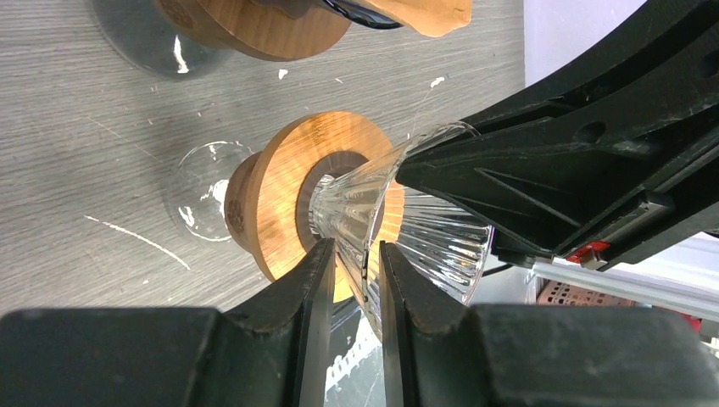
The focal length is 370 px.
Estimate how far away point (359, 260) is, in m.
0.139
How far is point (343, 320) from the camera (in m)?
0.409
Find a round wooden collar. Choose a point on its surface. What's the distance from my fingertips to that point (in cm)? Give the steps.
Where the fingertips would meet: at (353, 249), depth: about 14.9 cm
Round wooden collar: at (238, 25), depth: about 14.2 cm
Ahead = object depth - fingertip depth = 14.2 - 14.9 = -0.7 cm
Right of the fingertips: about -4.5 cm
Down from the fingertips: about -8.8 cm
Total distance = sqrt(ahead^2 + right^2 + down^2) = sqrt((-0.7)^2 + (-4.5)^2 + (-8.8)^2) = 9.9 cm
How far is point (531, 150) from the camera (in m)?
0.135
